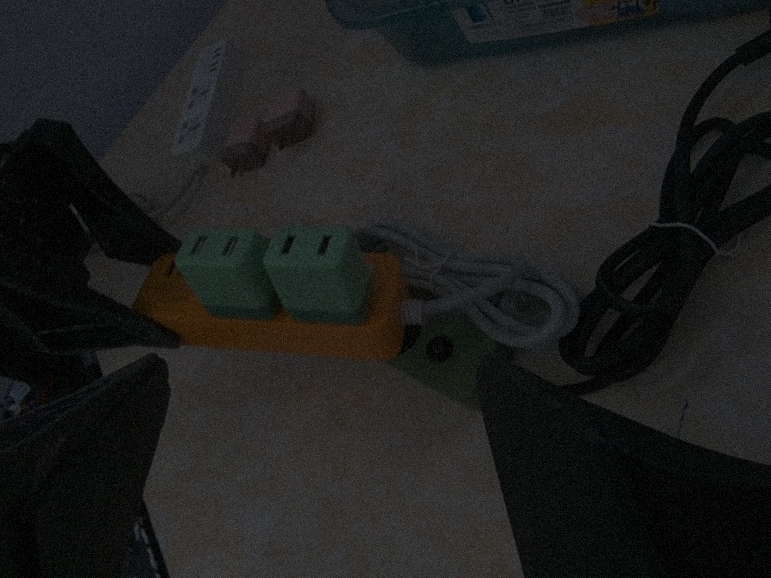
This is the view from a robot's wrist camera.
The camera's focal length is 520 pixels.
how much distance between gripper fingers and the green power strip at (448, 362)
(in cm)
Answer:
about 17.4 centimeters
